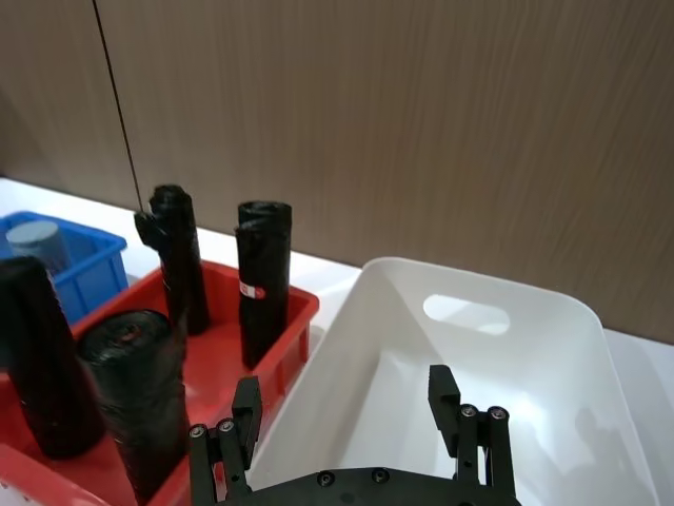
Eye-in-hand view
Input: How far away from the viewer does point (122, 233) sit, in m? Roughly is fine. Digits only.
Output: 0.64
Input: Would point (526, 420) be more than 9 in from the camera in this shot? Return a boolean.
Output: true
